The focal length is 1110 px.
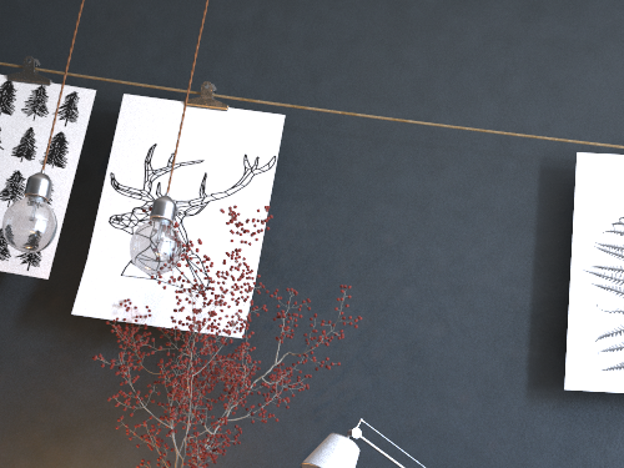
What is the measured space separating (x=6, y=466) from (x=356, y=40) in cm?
152

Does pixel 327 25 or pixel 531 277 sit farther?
pixel 327 25

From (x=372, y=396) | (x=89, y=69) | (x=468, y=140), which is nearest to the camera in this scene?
(x=372, y=396)

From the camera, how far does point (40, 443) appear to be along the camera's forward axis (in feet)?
9.79

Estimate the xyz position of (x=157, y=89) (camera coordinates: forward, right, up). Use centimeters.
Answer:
(328, -44, 41)

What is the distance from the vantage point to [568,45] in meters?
3.19

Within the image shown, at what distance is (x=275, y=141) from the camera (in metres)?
3.09

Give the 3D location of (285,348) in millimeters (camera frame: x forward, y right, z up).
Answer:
(2991, -72, -310)

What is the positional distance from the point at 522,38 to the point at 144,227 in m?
1.36

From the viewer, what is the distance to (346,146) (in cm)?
316

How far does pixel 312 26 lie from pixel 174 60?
0.41 m

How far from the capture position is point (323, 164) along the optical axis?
3.15 m

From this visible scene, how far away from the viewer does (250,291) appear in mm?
2738

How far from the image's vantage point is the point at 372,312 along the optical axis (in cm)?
300

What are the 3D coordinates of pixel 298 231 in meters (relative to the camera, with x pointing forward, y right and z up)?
(3.10, -0.03, 0.01)

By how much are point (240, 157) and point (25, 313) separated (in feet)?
2.37

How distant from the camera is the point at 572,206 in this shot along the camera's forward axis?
303 cm

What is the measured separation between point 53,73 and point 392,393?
1300mm

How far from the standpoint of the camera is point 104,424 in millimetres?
2982

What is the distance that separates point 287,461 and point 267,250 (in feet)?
1.92

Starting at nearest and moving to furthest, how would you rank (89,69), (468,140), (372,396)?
(372,396) → (468,140) → (89,69)

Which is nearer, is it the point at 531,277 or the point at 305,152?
the point at 531,277
